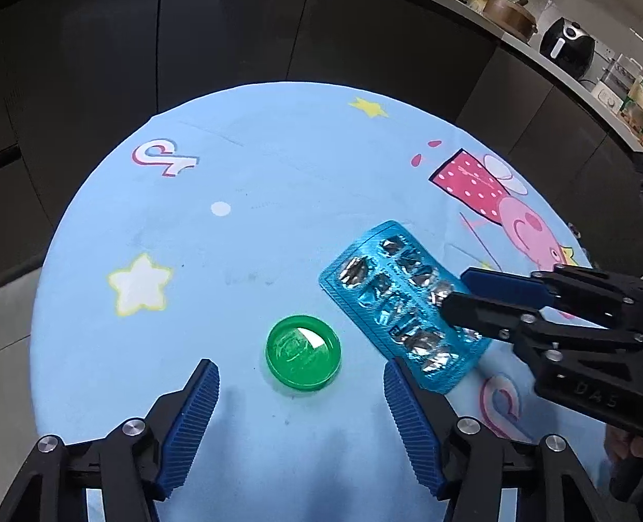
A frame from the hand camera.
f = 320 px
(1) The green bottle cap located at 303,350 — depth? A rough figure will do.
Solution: 0.15 m from the camera.
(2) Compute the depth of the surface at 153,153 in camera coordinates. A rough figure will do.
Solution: It's about 0.21 m away.
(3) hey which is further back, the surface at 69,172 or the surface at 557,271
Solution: The farther one is the surface at 69,172.
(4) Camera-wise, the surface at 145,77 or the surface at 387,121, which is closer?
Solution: It looks like the surface at 387,121 is nearer.
